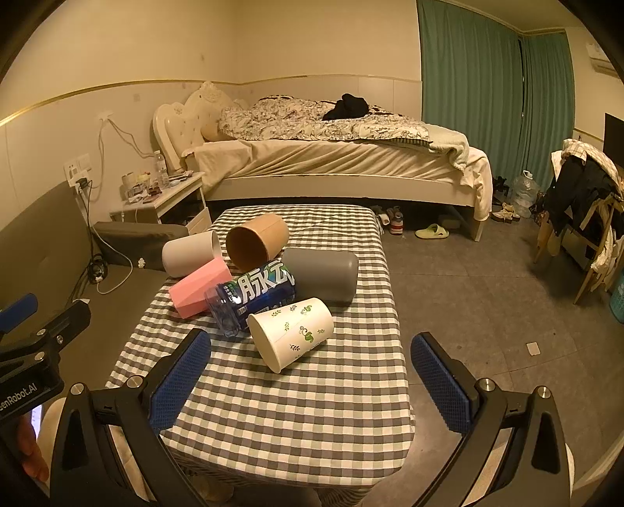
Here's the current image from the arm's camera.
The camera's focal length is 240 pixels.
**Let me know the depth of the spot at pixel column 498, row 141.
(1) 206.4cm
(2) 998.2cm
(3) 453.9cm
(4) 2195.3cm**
(1) 206.4cm

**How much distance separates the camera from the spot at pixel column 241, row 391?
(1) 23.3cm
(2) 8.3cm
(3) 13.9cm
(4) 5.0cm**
(1) 23.3cm

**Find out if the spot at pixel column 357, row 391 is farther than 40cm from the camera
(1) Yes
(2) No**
(2) No

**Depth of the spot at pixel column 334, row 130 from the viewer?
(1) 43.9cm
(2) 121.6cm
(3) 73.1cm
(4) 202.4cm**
(2) 121.6cm

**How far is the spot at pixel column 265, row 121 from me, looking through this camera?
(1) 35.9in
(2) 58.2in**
(2) 58.2in

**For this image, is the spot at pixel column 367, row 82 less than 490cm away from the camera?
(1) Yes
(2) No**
(1) Yes

